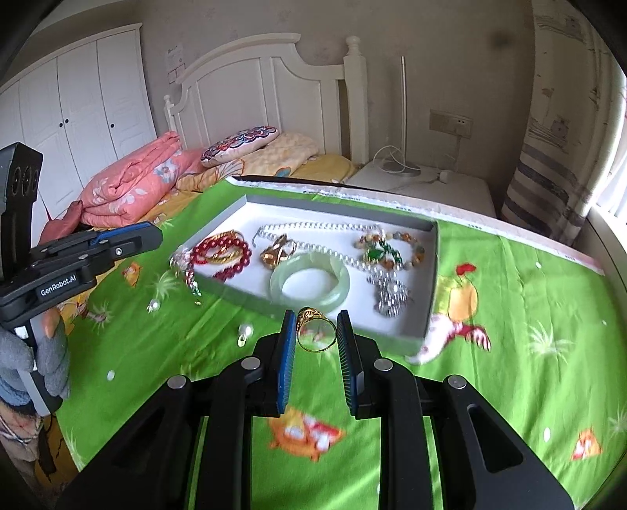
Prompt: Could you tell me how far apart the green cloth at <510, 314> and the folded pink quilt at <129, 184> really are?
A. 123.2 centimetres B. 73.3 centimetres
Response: A.

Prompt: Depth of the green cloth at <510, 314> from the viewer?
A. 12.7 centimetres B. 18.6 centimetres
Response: B.

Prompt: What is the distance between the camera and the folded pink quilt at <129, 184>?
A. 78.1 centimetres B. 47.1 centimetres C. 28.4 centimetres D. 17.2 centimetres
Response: A.

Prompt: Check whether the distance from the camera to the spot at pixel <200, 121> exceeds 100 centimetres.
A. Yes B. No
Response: A.

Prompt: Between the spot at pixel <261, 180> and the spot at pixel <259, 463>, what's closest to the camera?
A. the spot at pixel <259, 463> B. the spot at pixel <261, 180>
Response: A.

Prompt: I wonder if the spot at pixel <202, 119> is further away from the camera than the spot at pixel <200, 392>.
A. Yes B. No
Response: A.

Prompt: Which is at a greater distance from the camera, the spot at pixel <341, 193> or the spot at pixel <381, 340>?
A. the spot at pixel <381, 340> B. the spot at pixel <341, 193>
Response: B.

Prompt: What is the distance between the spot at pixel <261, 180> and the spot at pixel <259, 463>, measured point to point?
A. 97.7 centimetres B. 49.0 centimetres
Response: B.

